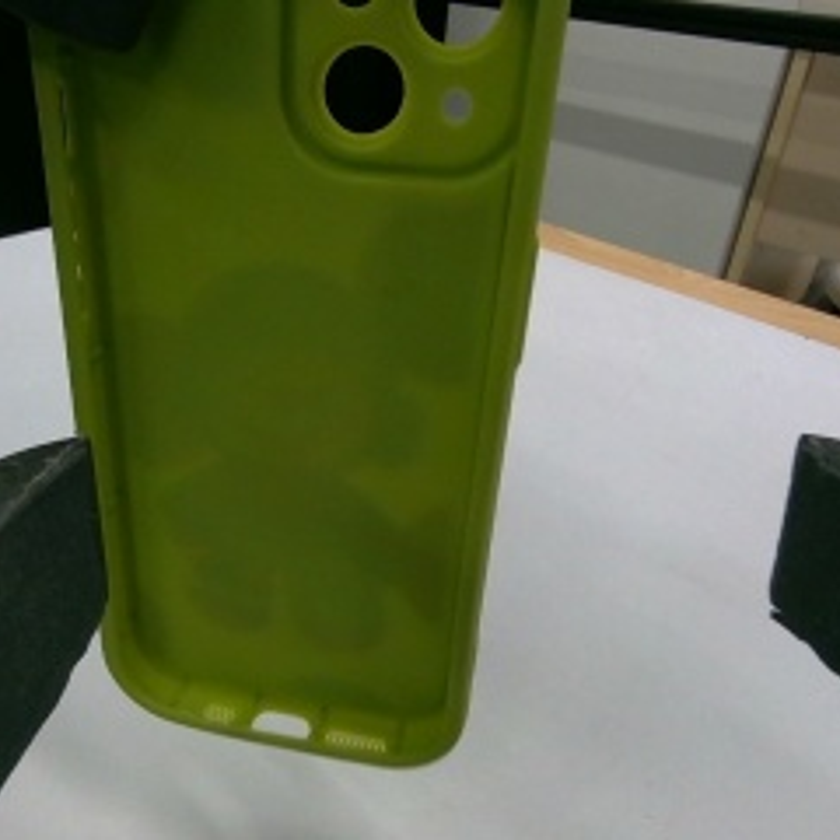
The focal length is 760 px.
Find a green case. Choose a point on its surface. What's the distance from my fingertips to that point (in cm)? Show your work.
Where the fingertips would meet: pixel (432, 463), depth ≈ 11.2 cm
Green case: pixel (295, 253), depth ≈ 12.1 cm
Ahead = object depth - fingertip depth = 12.1 - 11.2 = 0.9 cm
Right of the fingertips ≈ -2.1 cm
Down from the fingertips ≈ -3.3 cm
Total distance = √(ahead² + right² + down²) = √(0.9² + (-2.1)² + (-3.3)²) = 4.0 cm
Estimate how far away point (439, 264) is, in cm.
11.7
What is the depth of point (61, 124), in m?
0.116
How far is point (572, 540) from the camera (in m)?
0.269
